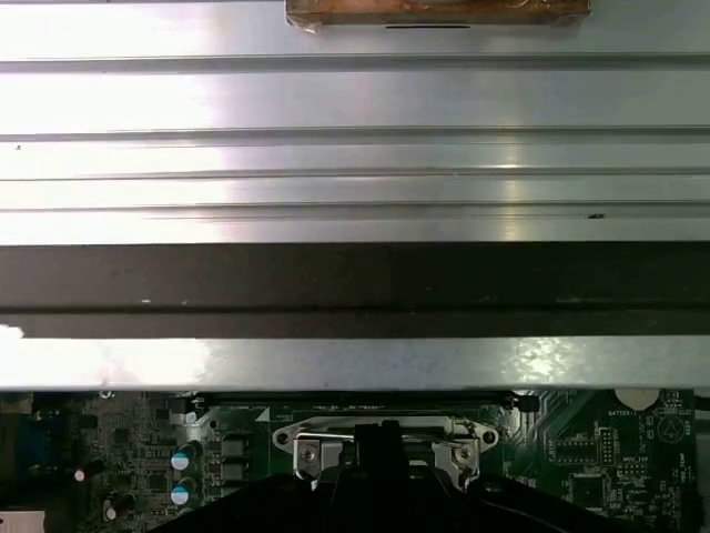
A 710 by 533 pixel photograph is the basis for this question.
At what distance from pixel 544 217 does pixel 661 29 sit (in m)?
0.116

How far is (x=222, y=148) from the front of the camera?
0.777 ft

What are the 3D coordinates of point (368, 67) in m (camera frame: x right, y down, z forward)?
(0.009, -0.108, 0.232)

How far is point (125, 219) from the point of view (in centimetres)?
24.1

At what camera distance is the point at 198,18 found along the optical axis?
0.233 meters

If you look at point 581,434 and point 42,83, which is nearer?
point 581,434

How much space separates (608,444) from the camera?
7.88 inches

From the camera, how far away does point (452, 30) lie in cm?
23.2

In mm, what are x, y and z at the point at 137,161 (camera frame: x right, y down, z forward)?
(-117, -59, 237)

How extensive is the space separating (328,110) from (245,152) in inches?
1.97

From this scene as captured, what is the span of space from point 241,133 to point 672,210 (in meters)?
0.239

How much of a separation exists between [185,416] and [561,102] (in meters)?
0.244

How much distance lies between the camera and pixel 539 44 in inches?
9.12

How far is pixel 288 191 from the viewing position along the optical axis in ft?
0.786

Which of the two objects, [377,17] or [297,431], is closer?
[297,431]

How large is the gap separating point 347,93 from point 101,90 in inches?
5.21

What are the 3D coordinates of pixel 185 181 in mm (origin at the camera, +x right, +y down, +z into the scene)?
(-91, -49, 239)

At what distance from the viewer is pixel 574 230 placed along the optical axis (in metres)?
0.240

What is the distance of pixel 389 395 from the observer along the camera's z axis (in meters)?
0.200
